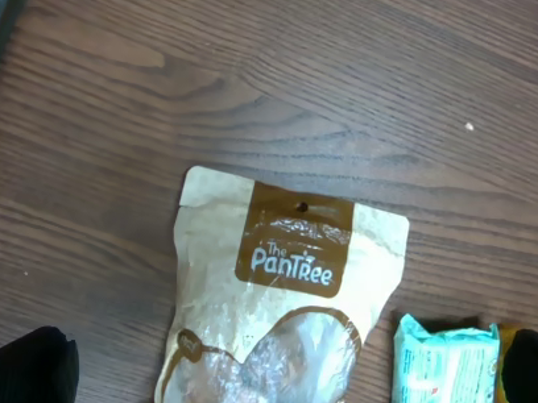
### In the photo, is the Pantree pouch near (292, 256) right or left of the packet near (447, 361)?
left

### Judging by the image, which way, down or up, should the Pantree pouch go to reach the packet?
down

### Does a 30 centimetres forward stroke of the gripper carry the fingertips past the Pantree pouch? (Y/N)
Y

